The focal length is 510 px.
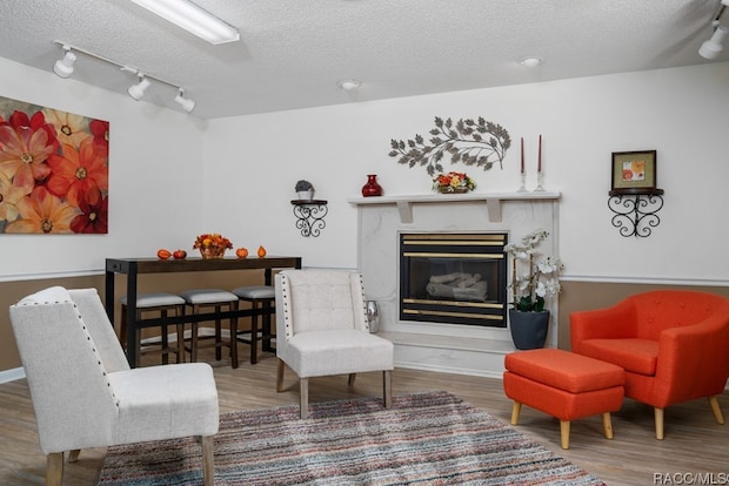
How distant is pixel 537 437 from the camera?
9.28ft

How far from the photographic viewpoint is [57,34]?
3354 millimetres

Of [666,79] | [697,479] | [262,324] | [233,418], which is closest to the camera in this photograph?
[697,479]

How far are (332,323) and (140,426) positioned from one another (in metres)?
1.73

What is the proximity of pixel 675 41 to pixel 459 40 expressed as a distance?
4.68 ft

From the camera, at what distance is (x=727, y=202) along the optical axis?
379 cm

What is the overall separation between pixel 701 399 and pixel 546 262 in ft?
4.61

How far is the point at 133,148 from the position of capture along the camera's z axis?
4878 mm

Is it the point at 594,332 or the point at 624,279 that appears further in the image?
the point at 624,279

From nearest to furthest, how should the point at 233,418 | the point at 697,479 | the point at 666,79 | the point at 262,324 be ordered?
the point at 697,479
the point at 233,418
the point at 666,79
the point at 262,324

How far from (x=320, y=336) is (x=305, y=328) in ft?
0.82

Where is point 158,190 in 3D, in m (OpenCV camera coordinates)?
(-2.07, -0.53, 5.17)

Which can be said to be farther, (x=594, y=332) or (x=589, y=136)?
(x=589, y=136)

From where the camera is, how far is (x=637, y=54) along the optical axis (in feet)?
11.9

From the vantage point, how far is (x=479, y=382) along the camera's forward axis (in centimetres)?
393

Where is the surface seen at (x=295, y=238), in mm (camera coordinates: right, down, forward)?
(-710, -42, 5312)

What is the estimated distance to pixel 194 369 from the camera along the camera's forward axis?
2.48 metres

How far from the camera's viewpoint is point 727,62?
3.80 meters

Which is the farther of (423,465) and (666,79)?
(666,79)

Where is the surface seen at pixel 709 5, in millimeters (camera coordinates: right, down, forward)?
(1913, -1320, 2852)

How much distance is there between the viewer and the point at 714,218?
3.82m

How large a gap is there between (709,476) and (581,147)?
8.61 ft

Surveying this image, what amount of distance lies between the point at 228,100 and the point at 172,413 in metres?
3.55
